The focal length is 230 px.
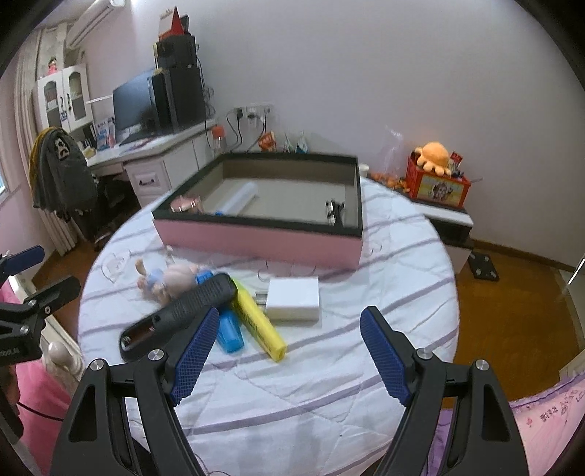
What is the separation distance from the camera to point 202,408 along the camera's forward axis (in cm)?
14.3

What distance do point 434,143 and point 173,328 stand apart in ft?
3.992

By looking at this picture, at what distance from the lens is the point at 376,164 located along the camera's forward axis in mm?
1141

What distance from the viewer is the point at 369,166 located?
3.791 ft

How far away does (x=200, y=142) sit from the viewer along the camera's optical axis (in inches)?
43.30

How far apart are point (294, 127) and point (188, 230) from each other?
109.5 centimetres

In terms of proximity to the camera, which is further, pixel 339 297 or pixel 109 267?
pixel 109 267

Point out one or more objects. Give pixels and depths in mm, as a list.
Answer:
- blue marker [229, 331]: 191 mm
- white charger block [293, 298]: 207 mm
- round counter [328, 385]: 159 mm
- black remote [179, 315]: 194 mm
- small doll [165, 280]: 220 mm
- yellow highlighter [260, 322]: 190 mm

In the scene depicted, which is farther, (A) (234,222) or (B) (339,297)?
(A) (234,222)

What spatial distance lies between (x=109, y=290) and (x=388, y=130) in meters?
1.211

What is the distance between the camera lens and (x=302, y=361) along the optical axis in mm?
178

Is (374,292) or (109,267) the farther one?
(109,267)

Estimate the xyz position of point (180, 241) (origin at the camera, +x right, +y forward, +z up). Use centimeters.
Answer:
(-15.5, 29.7, 1.3)

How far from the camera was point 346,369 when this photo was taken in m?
0.168

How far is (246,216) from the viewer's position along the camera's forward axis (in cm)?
24.6

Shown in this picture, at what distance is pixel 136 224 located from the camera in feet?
1.169

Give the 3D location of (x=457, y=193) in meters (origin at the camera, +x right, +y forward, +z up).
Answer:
(0.862, 0.885, 0.290)

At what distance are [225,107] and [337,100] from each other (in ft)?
2.172
